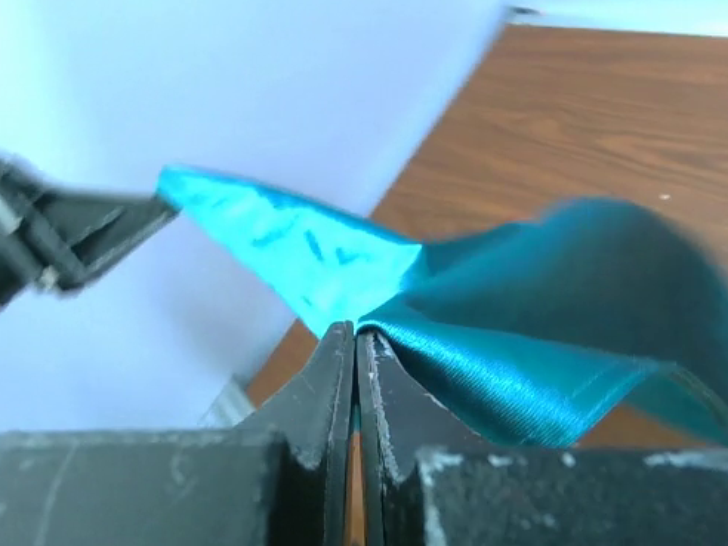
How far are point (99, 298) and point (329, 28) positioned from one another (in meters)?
0.471

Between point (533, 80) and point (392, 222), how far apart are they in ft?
0.933

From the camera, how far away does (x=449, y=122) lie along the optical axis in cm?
89.3

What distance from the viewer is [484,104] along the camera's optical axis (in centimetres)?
86.4

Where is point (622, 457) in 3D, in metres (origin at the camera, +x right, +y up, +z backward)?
(0.015, -0.011, -0.033)

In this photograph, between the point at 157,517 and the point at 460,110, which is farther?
the point at 460,110

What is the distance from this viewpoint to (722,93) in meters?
0.626

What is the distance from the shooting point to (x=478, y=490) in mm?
32

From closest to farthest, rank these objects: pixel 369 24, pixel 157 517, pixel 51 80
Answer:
pixel 157 517
pixel 51 80
pixel 369 24

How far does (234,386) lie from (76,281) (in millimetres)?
539

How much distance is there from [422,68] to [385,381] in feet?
2.817

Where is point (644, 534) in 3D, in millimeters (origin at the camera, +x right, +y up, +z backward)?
(15, -14, -31)

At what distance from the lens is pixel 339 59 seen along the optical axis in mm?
809

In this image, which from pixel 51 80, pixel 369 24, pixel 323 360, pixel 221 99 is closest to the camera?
pixel 323 360

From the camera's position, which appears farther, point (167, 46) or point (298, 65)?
point (298, 65)

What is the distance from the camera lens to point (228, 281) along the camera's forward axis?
2.784 ft

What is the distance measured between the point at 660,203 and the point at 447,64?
0.433 m

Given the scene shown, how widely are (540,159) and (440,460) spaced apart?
2.494 ft

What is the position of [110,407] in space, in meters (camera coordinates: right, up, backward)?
(-0.360, -0.191, -0.824)

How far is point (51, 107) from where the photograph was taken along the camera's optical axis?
641mm

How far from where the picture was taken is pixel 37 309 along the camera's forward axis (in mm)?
719

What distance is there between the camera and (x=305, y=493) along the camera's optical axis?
4.3 cm
